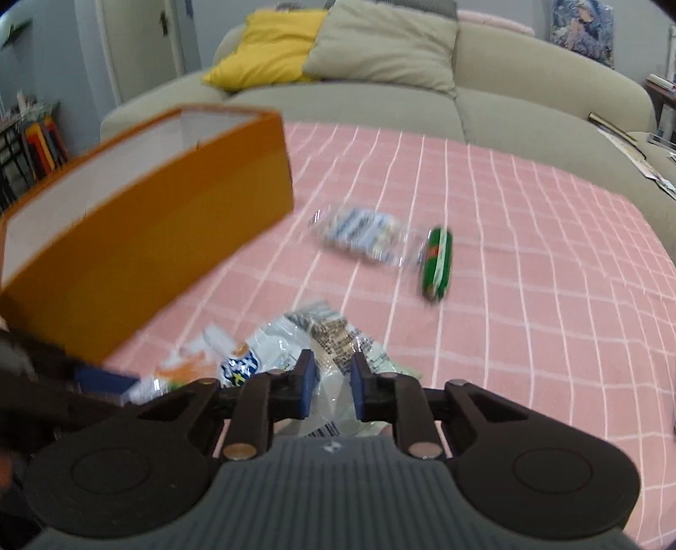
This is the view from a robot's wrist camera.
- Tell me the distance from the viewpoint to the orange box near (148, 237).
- 21 centimetres
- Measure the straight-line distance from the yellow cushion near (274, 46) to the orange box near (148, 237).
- 96 centimetres
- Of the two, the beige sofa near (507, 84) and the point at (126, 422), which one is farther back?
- the beige sofa near (507, 84)
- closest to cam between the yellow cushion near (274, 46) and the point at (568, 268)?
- the point at (568, 268)
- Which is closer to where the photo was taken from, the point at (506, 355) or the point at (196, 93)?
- the point at (506, 355)
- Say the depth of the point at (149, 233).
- 21 centimetres
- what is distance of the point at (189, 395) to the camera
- 8 centimetres
